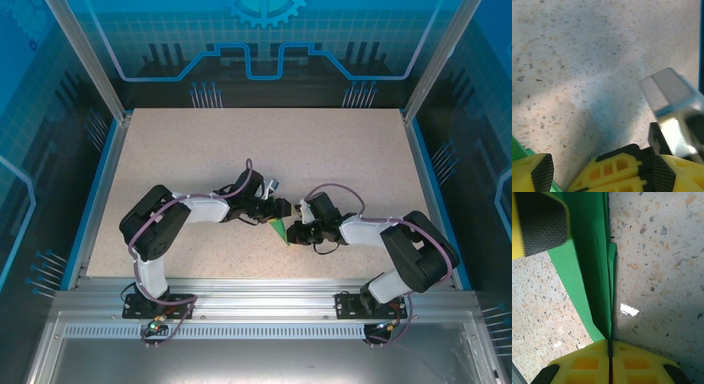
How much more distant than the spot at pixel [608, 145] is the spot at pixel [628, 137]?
About 3.3cm.
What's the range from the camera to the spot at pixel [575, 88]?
About 14.1cm.
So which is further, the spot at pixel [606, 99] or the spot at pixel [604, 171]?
The spot at pixel [606, 99].
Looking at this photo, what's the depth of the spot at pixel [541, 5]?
About 11.0cm.
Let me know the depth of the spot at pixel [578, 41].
About 13.8cm.
